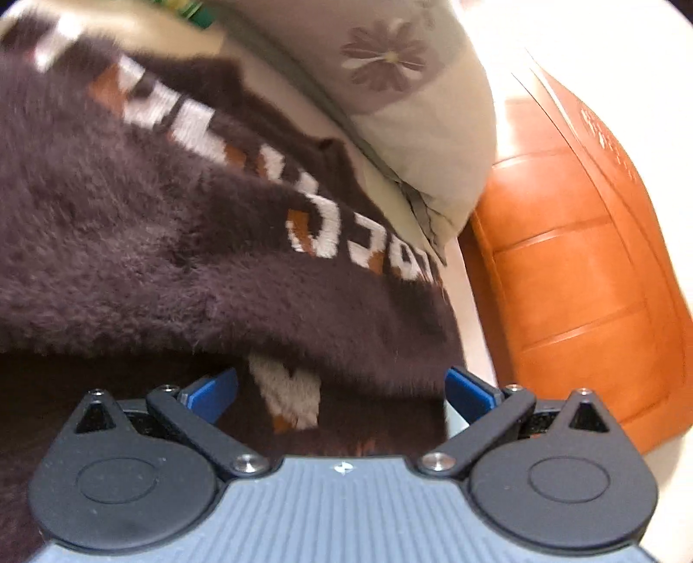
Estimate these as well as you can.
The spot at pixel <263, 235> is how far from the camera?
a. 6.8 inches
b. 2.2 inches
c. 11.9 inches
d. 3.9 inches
a
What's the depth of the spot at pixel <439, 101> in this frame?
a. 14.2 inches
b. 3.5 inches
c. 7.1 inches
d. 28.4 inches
a
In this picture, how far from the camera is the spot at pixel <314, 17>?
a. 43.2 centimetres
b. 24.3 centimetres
b
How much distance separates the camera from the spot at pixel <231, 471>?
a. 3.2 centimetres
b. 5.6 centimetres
b
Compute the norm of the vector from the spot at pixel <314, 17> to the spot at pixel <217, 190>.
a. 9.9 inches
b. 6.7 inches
a
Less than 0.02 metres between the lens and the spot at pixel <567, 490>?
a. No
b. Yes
a
